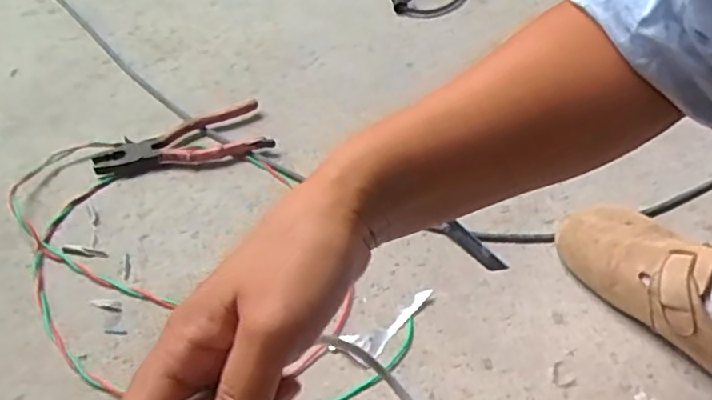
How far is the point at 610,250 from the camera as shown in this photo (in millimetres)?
556

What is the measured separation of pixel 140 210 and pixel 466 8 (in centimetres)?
56.0

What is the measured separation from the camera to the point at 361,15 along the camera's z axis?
91.1 centimetres

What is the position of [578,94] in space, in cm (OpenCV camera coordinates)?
(10.7, -5.0, 30.0)

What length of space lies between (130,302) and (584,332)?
406 mm

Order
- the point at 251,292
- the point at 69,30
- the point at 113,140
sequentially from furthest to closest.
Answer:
1. the point at 69,30
2. the point at 113,140
3. the point at 251,292

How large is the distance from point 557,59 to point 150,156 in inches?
19.60

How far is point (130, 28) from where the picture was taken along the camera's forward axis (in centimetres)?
85.8

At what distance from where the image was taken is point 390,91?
798mm

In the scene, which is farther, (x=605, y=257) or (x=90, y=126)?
(x=90, y=126)

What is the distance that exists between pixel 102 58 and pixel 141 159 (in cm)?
21.1

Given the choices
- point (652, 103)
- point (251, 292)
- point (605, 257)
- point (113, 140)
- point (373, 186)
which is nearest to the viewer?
point (251, 292)

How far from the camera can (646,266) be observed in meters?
0.527

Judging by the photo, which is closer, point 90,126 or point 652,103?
point 652,103

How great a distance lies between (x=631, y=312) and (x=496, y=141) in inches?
13.18

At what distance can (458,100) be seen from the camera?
295 mm

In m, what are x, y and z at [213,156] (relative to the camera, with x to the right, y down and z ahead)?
(-0.157, -0.048, 0.690)

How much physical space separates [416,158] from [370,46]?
60.0 centimetres

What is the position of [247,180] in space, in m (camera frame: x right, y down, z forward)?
(-0.117, -0.021, 0.675)

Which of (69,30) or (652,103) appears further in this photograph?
(69,30)

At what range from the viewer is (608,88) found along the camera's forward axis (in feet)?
0.994

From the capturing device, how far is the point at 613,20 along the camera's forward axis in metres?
0.299

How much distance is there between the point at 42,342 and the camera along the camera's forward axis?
0.543 meters
